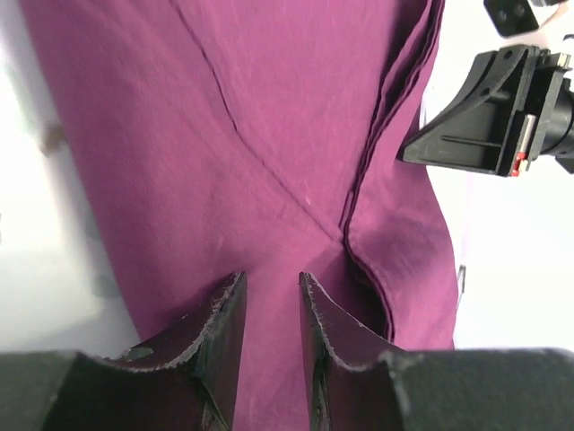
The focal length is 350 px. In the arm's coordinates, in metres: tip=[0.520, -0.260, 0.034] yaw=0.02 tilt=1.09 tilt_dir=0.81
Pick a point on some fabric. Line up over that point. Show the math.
Fabric: at (236, 129)
Going straight down, the gripper lands at: (255, 271)
Gap right in the image ≈ -0.013 m
Gap up in the image ≈ 0.059 m
Image right, in the arm's axes = (cos(yaw), sin(yaw)) = (cos(0.02), sin(0.02)) = (1.000, 0.020)
Image up, in the arm's axes = (-sin(yaw), cos(yaw)) = (-0.020, 1.000)
Move = gap right * image right + gap up * image up = -0.013 * (1.000, 0.020) + 0.059 * (-0.020, 1.000) = (-0.014, 0.059) m
New position = tip + move = (0.520, -0.260) + (-0.014, 0.059) = (0.506, -0.201) m
Length of the move = sqrt((-0.014)^2 + 0.059^2) = 0.061 m
Lined up already (within 0.02 m)? 0.061 >= 0.02, so no
